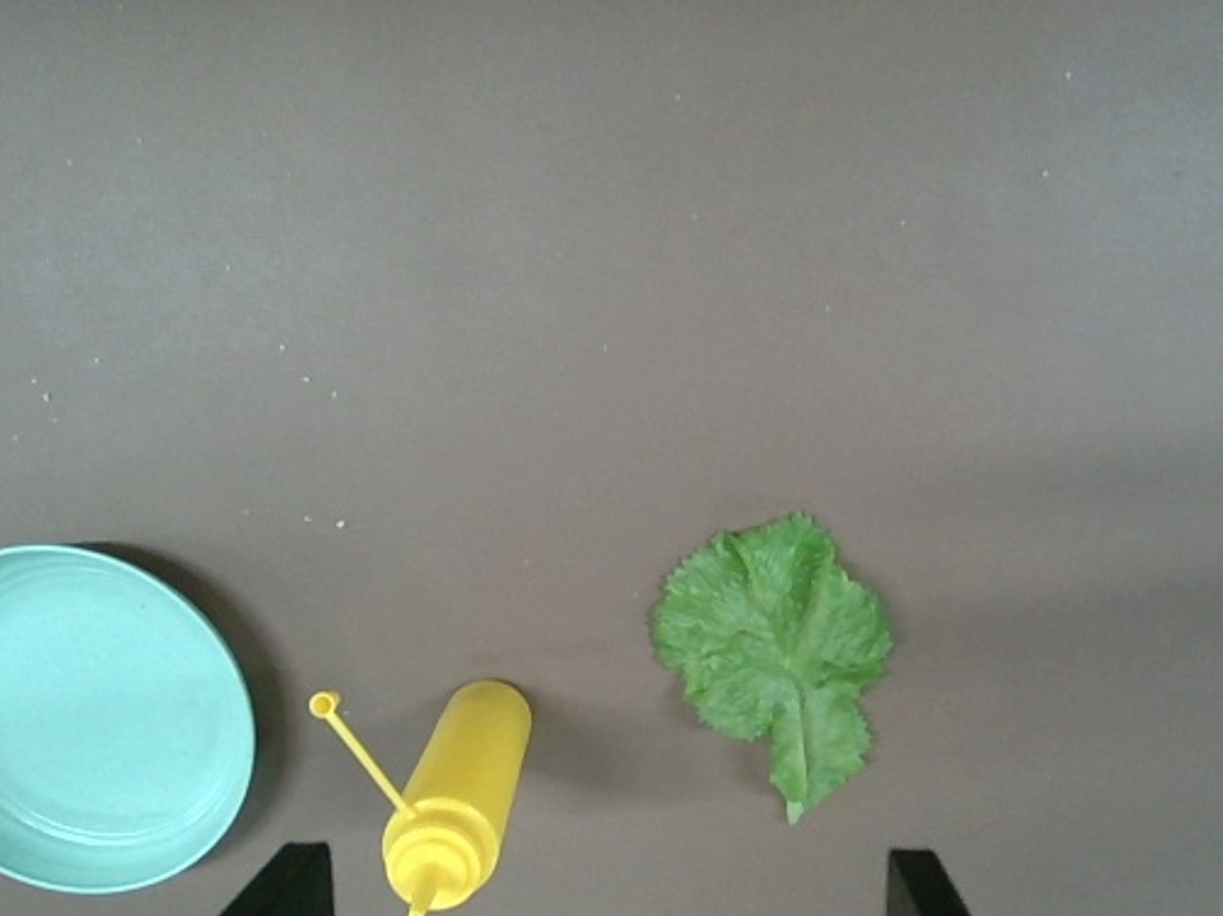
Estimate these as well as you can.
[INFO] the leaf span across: 11.2 cm.
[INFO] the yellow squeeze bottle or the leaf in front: The yellow squeeze bottle.
